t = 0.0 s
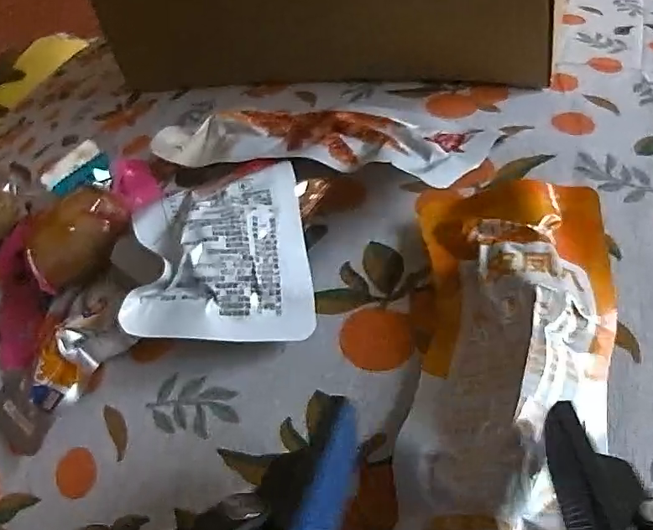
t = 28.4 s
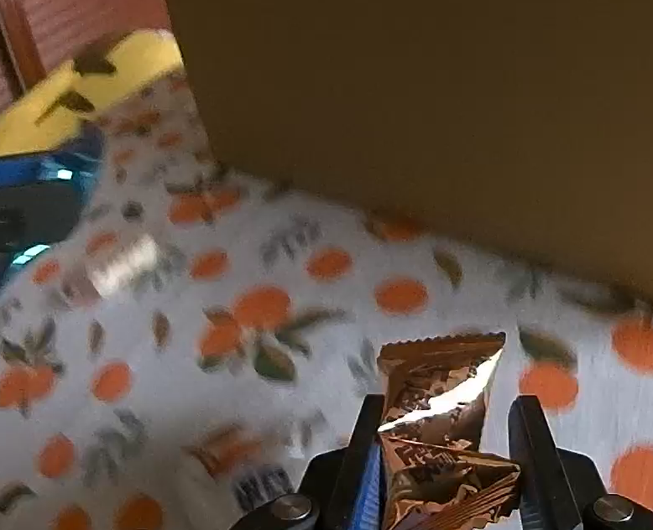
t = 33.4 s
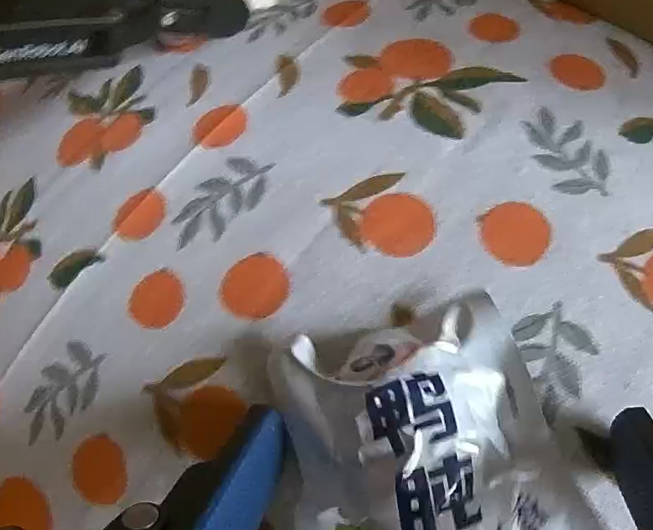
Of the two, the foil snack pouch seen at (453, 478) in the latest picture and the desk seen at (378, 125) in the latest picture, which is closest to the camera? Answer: The foil snack pouch
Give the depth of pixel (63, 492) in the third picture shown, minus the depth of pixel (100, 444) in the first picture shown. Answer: -1.7 in
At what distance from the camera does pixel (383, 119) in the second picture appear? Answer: 7.8 in
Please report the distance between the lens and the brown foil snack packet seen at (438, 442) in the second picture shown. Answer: 4.2 in
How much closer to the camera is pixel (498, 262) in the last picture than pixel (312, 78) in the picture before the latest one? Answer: 3.0 in
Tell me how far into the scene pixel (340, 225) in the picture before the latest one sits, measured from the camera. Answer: 9.7 in
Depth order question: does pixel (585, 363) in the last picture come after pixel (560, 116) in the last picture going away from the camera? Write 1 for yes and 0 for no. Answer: 0
